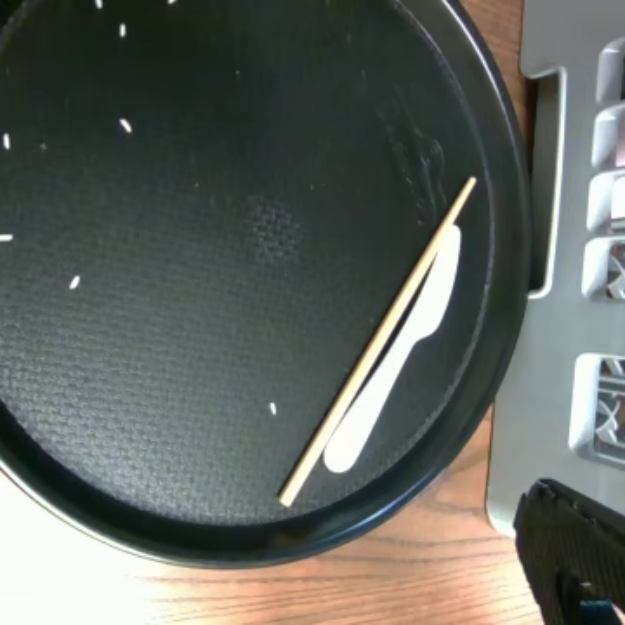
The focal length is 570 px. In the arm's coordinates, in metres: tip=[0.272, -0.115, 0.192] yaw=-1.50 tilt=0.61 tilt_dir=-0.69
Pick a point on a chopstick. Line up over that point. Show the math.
Chopstick: pixel (375, 348)
Where the gripper would land: (74, 369)
Gap right in the picture ≈ 0.174 m
Gap up in the picture ≈ 0.007 m
Picture right, in the arm's axes = (cos(yaw), sin(yaw)) = (cos(-1.50), sin(-1.50)) = (0.071, -0.997)
Picture up, in the arm's axes = (-sin(yaw), cos(yaw)) = (0.997, 0.071)
Move = gap right × picture right + gap up × picture up = 0.174 × (0.071, -0.997) + 0.007 × (0.997, 0.071) = (0.019, -0.173) m
New position = tip + move = (0.272, -0.115) + (0.019, -0.173) = (0.291, -0.288) m
Distance to move = √(0.019² + (-0.173)²) = 0.174 m
Already lined up (within 0.02 m)? 0.174 ≥ 0.02, so no
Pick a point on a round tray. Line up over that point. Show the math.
Round tray: pixel (190, 162)
Where the gripper would land: (74, 369)
Gap right in the picture ≈ 0.057 m
Gap up in the picture ≈ 0.106 m
Picture right, in the arm's axes = (cos(yaw), sin(yaw)) = (cos(-1.50), sin(-1.50)) = (0.071, -0.997)
Picture up, in the arm's axes = (-sin(yaw), cos(yaw)) = (0.997, 0.071)
Move = gap right × picture right + gap up × picture up = 0.057 × (0.071, -0.997) + 0.106 × (0.997, 0.071) = (0.110, -0.049) m
New position = tip + move = (0.272, -0.115) + (0.110, -0.049) = (0.382, -0.164) m
Distance to move = √(0.110² + (-0.049)²) = 0.120 m
Already lined up (within 0.02 m)? 0.120 ≥ 0.02, so no
